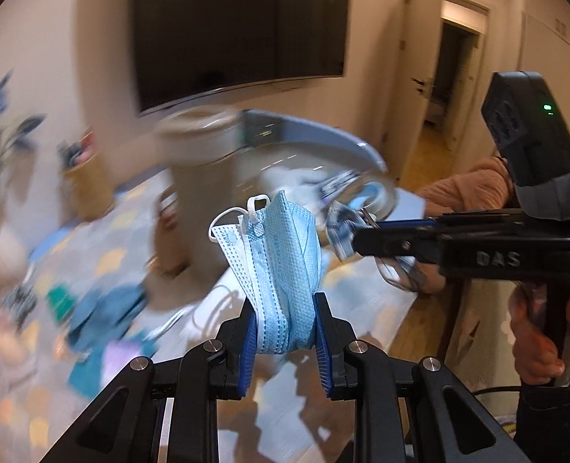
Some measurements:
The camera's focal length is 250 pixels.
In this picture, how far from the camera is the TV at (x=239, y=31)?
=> 41.4 centimetres
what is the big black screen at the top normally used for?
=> watching shows or videos
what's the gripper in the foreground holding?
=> a light blue face mask
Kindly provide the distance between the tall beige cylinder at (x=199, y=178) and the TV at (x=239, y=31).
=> 47.9 centimetres
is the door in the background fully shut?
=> no, it's open
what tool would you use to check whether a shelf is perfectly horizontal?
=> a spirit level
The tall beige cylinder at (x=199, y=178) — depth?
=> 18.1 centimetres
